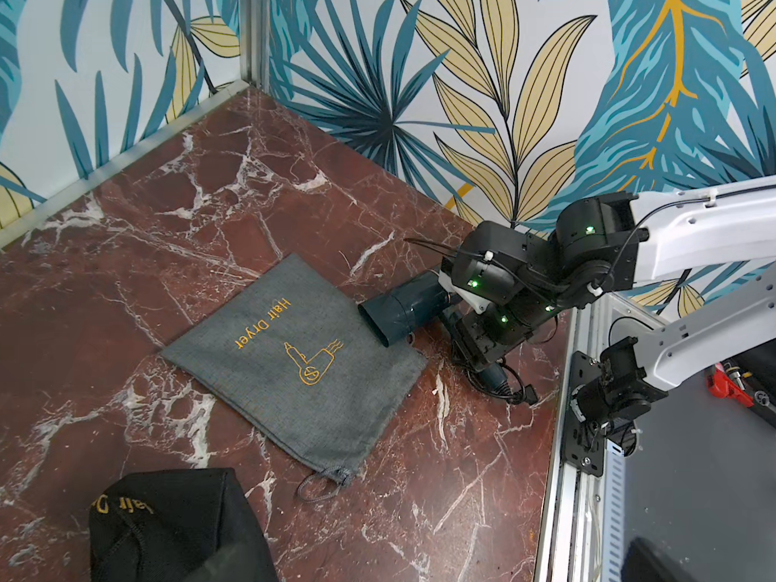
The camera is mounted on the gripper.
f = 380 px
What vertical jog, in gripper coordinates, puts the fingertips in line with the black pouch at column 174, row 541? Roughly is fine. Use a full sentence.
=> The gripper's vertical error to the black pouch at column 174, row 541, expressed in its own frame, is 17 cm down.
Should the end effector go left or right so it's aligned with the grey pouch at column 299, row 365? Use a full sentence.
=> Relative to the gripper, the grey pouch at column 299, row 365 is on the left.
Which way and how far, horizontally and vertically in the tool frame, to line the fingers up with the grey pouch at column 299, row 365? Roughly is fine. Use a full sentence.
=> To line the gripper up with the grey pouch at column 299, row 365 in its own frame, it should move 17 cm left and 16 cm down.
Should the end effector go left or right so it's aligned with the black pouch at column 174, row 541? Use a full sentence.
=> Relative to the gripper, the black pouch at column 174, row 541 is on the left.
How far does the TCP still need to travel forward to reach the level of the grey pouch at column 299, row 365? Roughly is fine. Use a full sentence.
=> Measured along the approach axis, the fingertips are short of the grey pouch at column 299, row 365 by 36 cm.
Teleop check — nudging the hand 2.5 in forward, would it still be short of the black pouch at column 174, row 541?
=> yes
